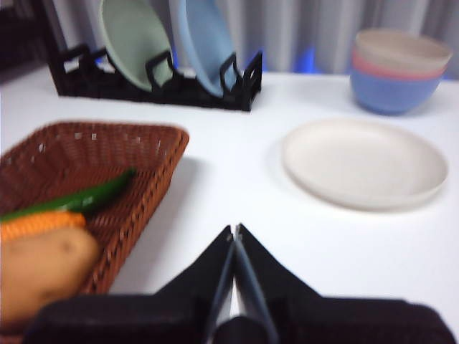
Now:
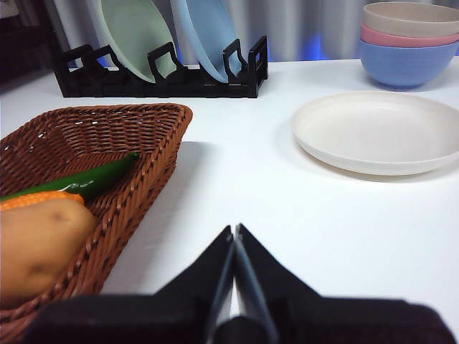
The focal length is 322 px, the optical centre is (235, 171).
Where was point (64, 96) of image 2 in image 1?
[59, 94]
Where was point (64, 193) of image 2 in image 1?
[67, 215]
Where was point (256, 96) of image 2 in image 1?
[249, 110]
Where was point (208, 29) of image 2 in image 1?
[206, 40]
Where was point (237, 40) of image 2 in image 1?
[234, 55]
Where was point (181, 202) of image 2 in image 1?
[176, 222]
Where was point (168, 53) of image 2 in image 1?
[165, 60]
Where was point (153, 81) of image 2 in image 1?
[149, 89]
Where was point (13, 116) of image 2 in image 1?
[8, 115]
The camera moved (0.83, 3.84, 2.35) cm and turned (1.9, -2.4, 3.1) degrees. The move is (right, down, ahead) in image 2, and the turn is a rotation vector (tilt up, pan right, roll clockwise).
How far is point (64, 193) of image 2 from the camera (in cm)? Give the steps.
In image 1: (67, 215)
Lens distortion: small
Without the rotation = (67, 215) rotated by (-1.9, 2.4, -3.1) degrees = (86, 233)
Parallax in y = 233 - 193 = 40 px
Pixels from centre = 233 - 171 = 62 px
Depth = (focal length * move down - pixels from centre * move ahead) / parallax = (322 * 3.84 - 62 * 2.35) / 40 = (1236.48 - 145.7) / 40 = 1090.78 / 40 = 27.3 cm
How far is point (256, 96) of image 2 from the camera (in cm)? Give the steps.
In image 1: (249, 110)
Lens distortion: small
Without the rotation = (249, 110) rotated by (-1.9, 2.4, -3.1) degrees = (259, 120)
Parallax in y = 120 - 96 = 24 px
Pixels from centre = 120 - 171 = -51 px
Depth = (focal length * move down - pixels from centre * move ahead) / parallax = (322 * 3.84 - (-51) * 2.35) / 24 = (1236.48 - (-119.85)) / 24 = 1356.33 / 24 = 56.5 cm
